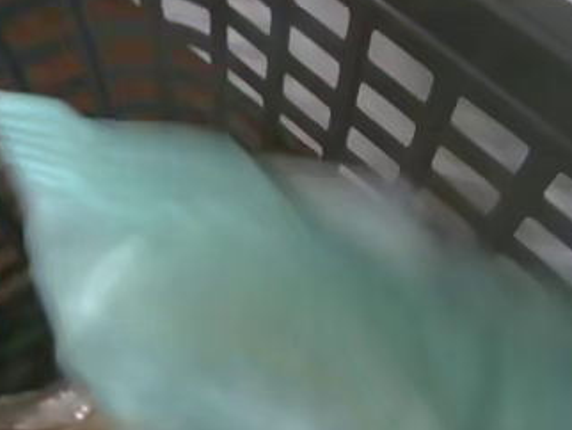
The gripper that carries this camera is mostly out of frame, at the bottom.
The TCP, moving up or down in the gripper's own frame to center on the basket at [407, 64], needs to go 3.9 cm up.
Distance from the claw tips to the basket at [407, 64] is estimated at 11.4 cm.
